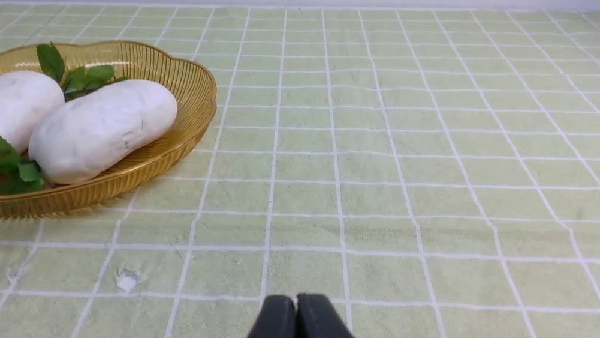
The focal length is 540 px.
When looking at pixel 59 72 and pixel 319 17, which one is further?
pixel 319 17

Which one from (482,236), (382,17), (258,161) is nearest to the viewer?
(482,236)

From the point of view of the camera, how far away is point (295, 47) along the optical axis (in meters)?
0.62

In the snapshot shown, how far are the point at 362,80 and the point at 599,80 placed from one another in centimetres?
23.3

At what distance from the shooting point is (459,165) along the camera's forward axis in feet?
1.38

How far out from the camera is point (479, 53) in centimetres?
60.9

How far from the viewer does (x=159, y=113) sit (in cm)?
41.3

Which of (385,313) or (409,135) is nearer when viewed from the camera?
(385,313)

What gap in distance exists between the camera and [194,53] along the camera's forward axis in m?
0.60

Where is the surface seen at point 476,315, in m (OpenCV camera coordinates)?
(0.095, 0.079, 0.295)

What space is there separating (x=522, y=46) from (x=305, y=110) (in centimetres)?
29.1

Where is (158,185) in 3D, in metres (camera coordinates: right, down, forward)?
(-0.102, 0.012, 0.389)

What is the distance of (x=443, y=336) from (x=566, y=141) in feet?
0.81

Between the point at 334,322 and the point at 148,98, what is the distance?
341mm

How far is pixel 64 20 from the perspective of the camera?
0.68 meters

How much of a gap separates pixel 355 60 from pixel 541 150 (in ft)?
0.73

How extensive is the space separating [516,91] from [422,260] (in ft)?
0.90

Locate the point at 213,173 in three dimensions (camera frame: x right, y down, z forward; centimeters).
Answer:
(-6.5, 0.4, 40.5)

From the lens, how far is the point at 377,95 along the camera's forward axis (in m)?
0.52

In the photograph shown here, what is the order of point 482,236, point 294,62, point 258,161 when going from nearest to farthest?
point 482,236, point 258,161, point 294,62

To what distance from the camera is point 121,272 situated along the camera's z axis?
0.32 m

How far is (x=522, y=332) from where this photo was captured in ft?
0.94

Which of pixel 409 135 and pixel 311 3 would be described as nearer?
pixel 409 135
